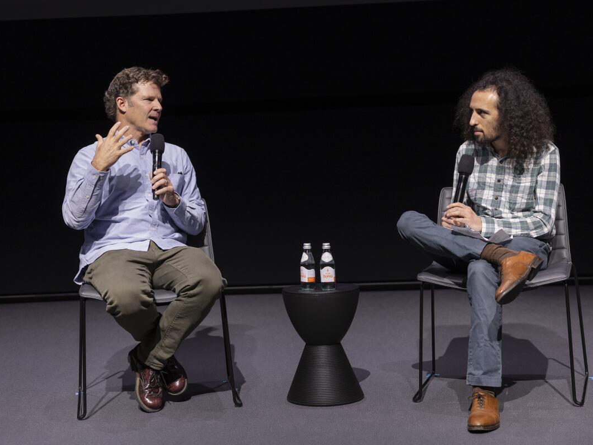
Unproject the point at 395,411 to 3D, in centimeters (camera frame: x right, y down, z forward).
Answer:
(35, 66, 240)

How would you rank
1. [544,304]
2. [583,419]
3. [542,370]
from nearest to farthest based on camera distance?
[583,419] → [542,370] → [544,304]

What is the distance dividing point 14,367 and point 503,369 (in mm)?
2209

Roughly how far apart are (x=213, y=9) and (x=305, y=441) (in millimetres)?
3403

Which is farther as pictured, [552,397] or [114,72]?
[114,72]

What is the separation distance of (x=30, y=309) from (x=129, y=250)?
2625 mm

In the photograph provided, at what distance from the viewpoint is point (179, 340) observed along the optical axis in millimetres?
2497

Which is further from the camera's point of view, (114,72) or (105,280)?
(114,72)

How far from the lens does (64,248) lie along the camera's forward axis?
510 centimetres

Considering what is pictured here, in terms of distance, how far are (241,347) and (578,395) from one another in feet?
5.31

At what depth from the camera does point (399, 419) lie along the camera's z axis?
233cm

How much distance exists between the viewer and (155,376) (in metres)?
2.53

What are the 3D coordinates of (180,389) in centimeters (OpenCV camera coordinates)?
(-43, 62, 258)

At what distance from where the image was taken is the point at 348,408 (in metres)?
2.46

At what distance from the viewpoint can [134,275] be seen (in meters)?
2.45

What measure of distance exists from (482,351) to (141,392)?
3.96 ft

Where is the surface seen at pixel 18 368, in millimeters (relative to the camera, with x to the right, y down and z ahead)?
(-1288, 676, 3223)

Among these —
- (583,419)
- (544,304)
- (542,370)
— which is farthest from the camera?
(544,304)

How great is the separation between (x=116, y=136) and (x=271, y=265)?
268 cm

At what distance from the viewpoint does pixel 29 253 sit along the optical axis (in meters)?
5.11

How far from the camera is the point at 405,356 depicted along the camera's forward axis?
10.4 ft

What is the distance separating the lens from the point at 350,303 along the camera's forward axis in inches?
99.1
